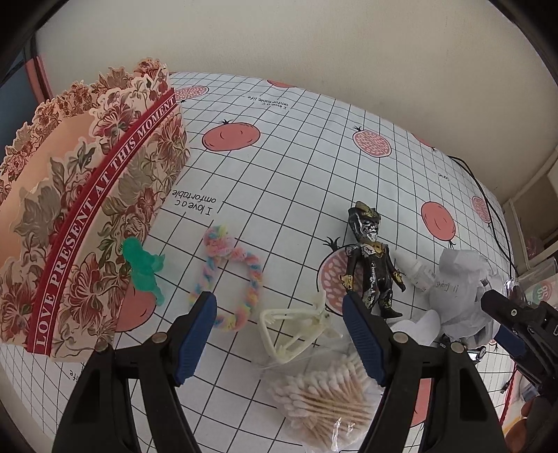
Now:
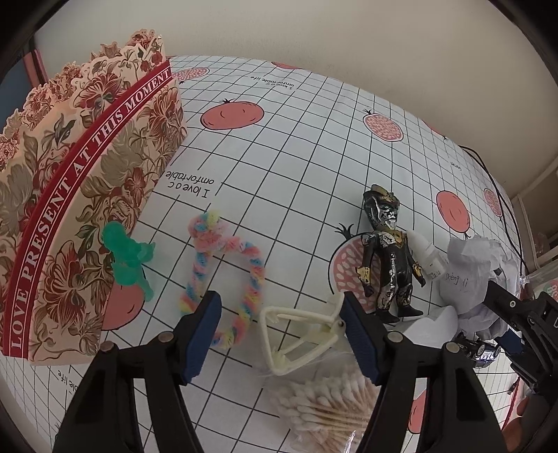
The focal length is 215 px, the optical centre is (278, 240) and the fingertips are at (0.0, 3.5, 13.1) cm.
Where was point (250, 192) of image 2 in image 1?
[248, 210]
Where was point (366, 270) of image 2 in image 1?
[349, 278]
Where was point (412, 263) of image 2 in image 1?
[392, 271]
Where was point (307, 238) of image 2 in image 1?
[298, 250]
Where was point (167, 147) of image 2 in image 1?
[173, 168]
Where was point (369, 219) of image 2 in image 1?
[353, 232]
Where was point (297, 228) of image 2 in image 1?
[289, 242]
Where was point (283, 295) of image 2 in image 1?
[277, 300]
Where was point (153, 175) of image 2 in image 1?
[161, 194]
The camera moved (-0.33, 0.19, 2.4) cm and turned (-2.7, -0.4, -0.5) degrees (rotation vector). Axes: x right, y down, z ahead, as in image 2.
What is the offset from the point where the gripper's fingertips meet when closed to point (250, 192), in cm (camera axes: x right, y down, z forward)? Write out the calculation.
In image 1: (248, 210)
Lens distortion: small
Corrected for the turn = (248, 210) rotated by (2.7, 0.4, 0.5) degrees = (250, 199)
Disparity in y = 199 − 192 = 7 px, too small to triangulate
Estimated depth ≈ 17.1 cm
Right of the camera = (x − centre x) × depth ÷ focal length = (250 − 278) × 17.1 ÷ 215 = -2.2 cm
Down from the camera = (y − centre y) × depth ÷ focal length = (192 − 240) × 17.1 ÷ 215 = -3.8 cm
From the fingertips = (right, down, depth) − fingertips = (-2.2, -3.8, 17.1) − (0.0, 3.5, 13.1) = (-2.2, -7.3, 4.0) cm
Between the fingers? no
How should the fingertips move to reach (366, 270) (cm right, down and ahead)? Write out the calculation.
In image 1: (349, 278)
Lens distortion: too large to triangulate
Estimated depth ≈ 13.6 cm
Right of the camera ≈ 6.0 cm
Down from the camera ≈ 2.1 cm
From the fingertips = (right, down, depth) − fingertips = (6.0, 2.1, 13.6) − (0.0, 3.5, 13.1) = (6.0, -1.4, 0.5) cm
Between the fingers? no
